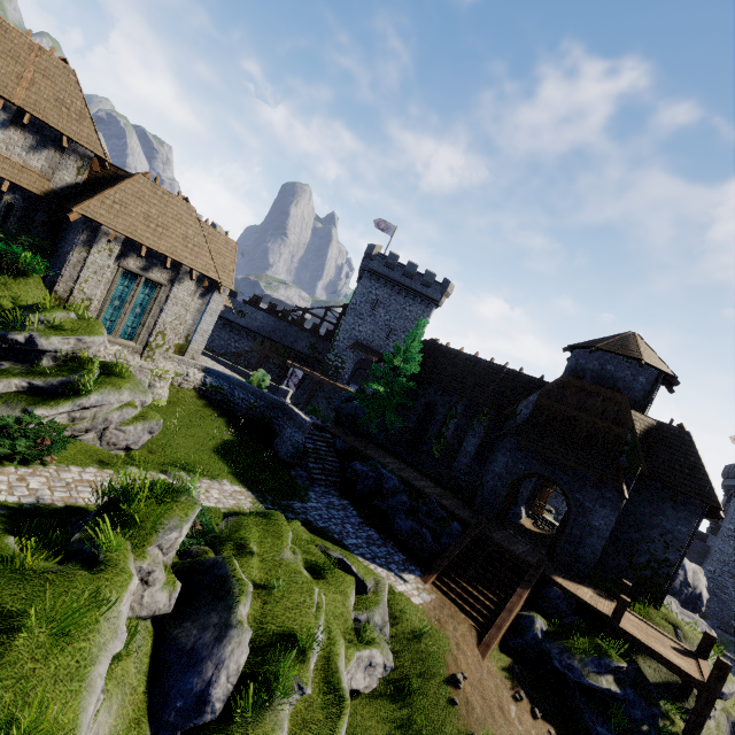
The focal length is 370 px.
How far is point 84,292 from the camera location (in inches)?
674

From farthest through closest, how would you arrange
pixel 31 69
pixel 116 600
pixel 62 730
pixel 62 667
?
pixel 31 69
pixel 116 600
pixel 62 667
pixel 62 730

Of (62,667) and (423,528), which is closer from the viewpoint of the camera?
(62,667)

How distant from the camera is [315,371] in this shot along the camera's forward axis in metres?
45.2

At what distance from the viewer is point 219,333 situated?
45344mm

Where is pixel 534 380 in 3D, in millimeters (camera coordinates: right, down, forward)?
(11396, 901, 25062)

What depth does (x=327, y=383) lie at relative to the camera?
140ft

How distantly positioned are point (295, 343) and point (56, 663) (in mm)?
42495

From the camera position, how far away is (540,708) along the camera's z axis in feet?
40.7

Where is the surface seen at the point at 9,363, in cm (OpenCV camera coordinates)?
(-1211, -14, 1245)

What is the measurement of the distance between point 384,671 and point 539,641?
6637mm

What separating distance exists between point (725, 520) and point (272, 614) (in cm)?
5414

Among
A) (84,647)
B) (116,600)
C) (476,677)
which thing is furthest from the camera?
(476,677)

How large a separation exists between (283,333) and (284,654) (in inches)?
1583

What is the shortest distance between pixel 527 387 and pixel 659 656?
14624 millimetres

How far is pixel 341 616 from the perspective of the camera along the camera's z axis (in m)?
10.8

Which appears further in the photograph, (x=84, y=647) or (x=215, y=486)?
(x=215, y=486)

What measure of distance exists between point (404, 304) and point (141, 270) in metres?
31.7

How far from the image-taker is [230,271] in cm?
2512

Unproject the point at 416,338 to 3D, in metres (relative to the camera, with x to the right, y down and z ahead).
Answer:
(3.48, -2.09, 26.20)

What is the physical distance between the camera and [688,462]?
18859 mm

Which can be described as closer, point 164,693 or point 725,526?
point 164,693

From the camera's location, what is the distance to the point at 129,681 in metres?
6.75
